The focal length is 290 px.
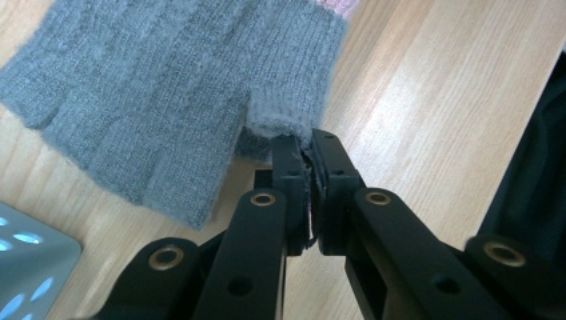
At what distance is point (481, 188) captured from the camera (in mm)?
159

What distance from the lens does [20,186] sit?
13.3 centimetres

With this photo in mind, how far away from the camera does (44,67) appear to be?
12.5 cm

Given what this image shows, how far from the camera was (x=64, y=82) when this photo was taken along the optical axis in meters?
0.126

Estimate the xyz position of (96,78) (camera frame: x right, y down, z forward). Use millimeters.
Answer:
(-88, -39, 135)

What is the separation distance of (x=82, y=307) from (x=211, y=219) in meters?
0.069

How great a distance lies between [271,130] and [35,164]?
0.382ft

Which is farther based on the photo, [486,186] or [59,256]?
[486,186]

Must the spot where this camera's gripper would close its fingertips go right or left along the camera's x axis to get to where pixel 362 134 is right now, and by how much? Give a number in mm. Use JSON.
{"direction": "right", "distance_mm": 37}

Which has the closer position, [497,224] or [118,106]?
[118,106]

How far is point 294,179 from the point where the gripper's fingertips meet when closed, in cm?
2.7

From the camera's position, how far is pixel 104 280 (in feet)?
0.437

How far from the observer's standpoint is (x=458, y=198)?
157 mm

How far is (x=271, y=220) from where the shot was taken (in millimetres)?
68

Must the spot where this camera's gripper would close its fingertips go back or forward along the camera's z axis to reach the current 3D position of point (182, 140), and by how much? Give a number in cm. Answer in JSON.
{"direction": "forward", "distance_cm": 2.0}

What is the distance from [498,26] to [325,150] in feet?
0.504

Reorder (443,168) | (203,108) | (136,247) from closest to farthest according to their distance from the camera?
(203,108)
(136,247)
(443,168)

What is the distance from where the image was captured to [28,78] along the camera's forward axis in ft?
0.411

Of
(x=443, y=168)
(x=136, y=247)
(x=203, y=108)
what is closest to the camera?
(x=203, y=108)

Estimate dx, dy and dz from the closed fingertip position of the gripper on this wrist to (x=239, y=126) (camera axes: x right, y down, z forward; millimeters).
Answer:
(-22, -9, 7)

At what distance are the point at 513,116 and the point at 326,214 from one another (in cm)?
15.0

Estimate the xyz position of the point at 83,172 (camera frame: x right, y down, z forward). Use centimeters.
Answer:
(-9.5, 0.6, 13.6)

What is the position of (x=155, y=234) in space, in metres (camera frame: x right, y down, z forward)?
(-0.061, 0.035, 0.137)

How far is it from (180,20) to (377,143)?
11.6cm

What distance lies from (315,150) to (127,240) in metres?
0.101

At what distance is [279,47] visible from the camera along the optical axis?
0.139m
